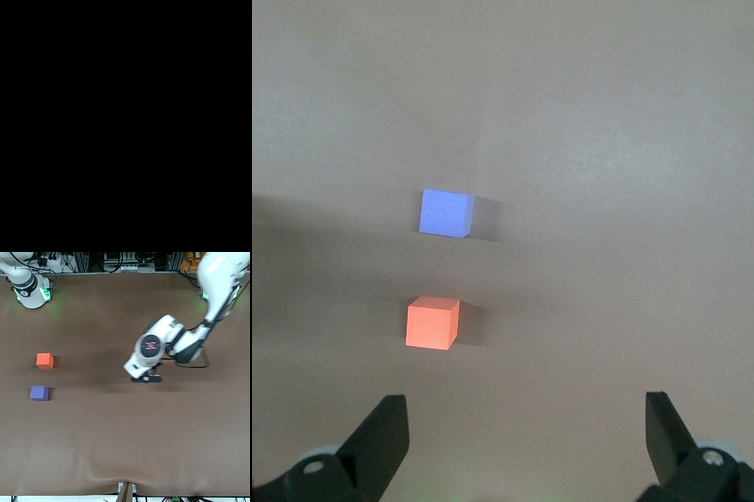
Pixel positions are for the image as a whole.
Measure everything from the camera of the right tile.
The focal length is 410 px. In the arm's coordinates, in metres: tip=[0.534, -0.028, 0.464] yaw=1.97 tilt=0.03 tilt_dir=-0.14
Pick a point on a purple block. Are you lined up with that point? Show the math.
Purple block: pixel (445, 213)
Where the gripper would land: (547, 249)
Offset right in the image ≈ -0.137 m
Offset up in the image ≈ 0.060 m
Image right, in the arm's axes = (cos(yaw), sin(yaw)) = (cos(1.97), sin(1.97)) = (-0.389, 0.921)
Image up, in the arm's axes = (-sin(yaw), cos(yaw)) = (-0.921, -0.389)
Move = offset right × image right + offset up × image up = -0.137 × (-0.389, 0.921) + 0.060 × (-0.921, -0.389) = (-0.002, -0.150) m
New position = tip + move = (0.534, -0.028) + (-0.002, -0.150) = (0.532, -0.178) m
Distance to move = √((-0.002)² + (-0.150)²) = 0.150 m
Lined up (within 0.02 m)? 0.150 ≥ 0.02, so no
